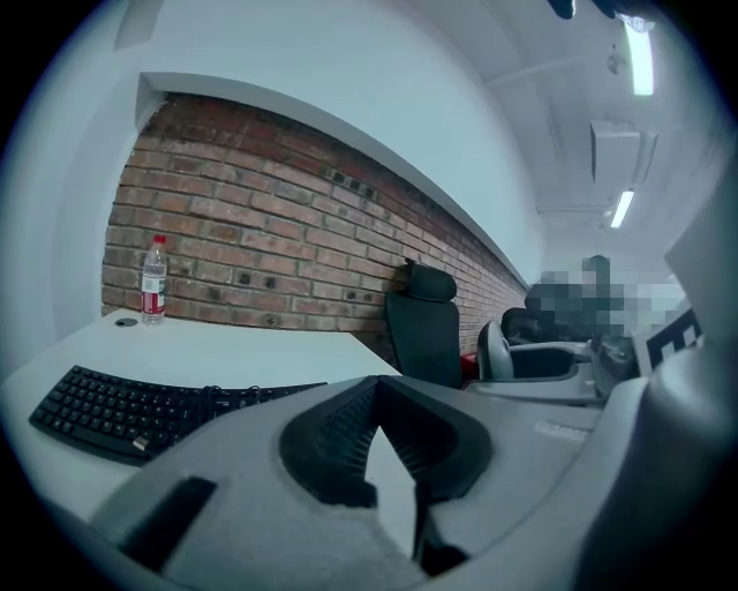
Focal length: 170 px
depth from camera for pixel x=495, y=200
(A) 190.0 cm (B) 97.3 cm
(B)
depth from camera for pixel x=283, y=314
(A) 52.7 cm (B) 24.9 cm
(A)
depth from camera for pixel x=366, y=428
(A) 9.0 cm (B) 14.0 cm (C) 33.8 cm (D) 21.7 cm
(A)
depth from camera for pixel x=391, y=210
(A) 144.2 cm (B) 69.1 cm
(B)
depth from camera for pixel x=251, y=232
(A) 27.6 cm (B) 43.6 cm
(B)
